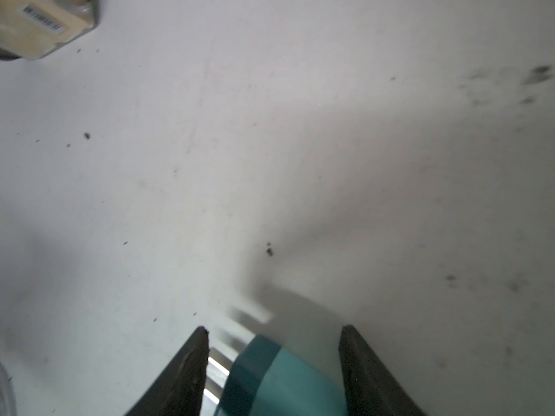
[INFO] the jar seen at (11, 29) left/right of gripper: left
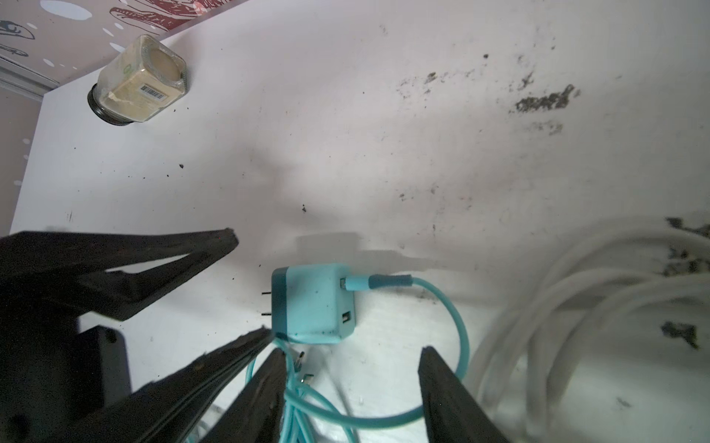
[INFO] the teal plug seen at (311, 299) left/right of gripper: left
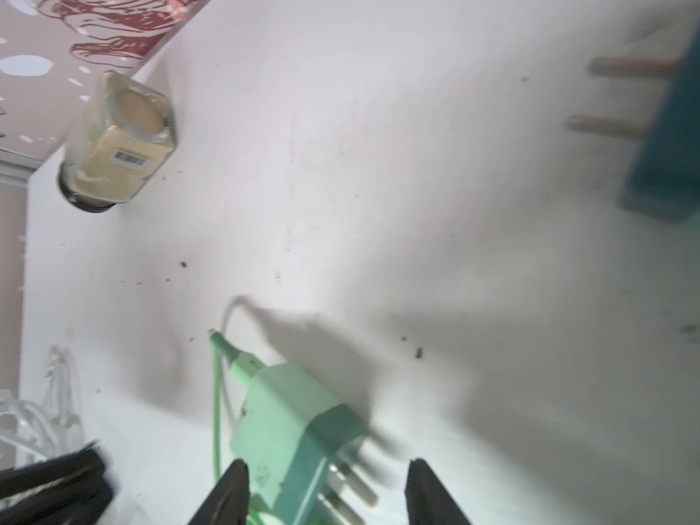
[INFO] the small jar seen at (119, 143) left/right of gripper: left
